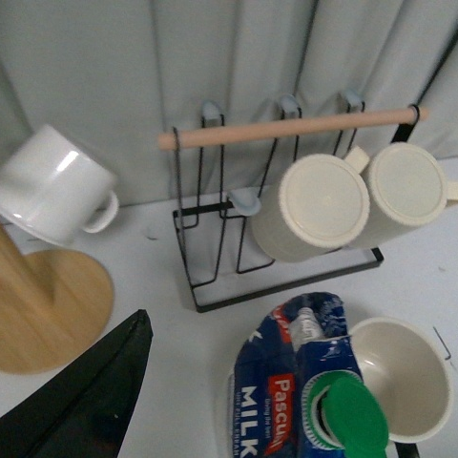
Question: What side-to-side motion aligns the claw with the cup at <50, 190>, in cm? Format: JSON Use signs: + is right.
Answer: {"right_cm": -15.9}

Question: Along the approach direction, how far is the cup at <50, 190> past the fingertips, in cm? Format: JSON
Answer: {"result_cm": 16.8}

